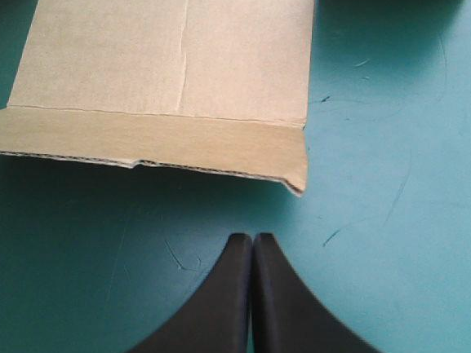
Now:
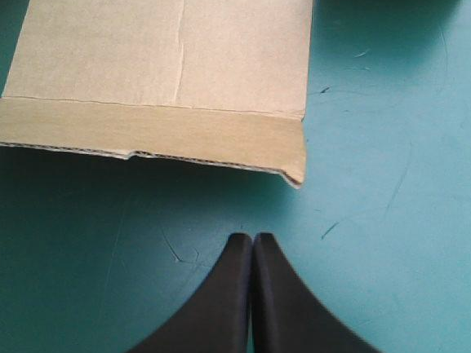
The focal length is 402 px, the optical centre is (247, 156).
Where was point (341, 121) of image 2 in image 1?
[342, 129]
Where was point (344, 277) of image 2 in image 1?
[346, 284]
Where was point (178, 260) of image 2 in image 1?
[180, 267]
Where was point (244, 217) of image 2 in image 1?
[246, 224]
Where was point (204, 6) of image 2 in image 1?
[206, 17]
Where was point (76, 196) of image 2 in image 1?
[80, 204]
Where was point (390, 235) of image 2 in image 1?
[391, 242]
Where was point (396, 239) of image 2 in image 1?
[397, 246]
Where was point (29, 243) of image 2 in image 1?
[34, 251]
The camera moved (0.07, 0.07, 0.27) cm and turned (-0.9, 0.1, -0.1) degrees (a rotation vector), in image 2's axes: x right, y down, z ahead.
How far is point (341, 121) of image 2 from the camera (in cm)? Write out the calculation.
In image 1: (342, 129)
Lens distortion: small
With the camera's turn undone = (342, 129) rotated by (0.9, -0.1, 0.1) degrees = (341, 123)
Parallax in y = 123 - 121 = 2 px, too small to triangulate
Depth ≈ 21.8 cm
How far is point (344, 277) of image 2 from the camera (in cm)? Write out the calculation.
In image 1: (346, 284)
Lens distortion: small
With the camera's turn undone = (346, 284) rotated by (0.9, -0.1, 0.1) degrees = (345, 277)
Parallax in x = 345 - 344 = 1 px, too small to triangulate
Depth ≈ 19.4 cm
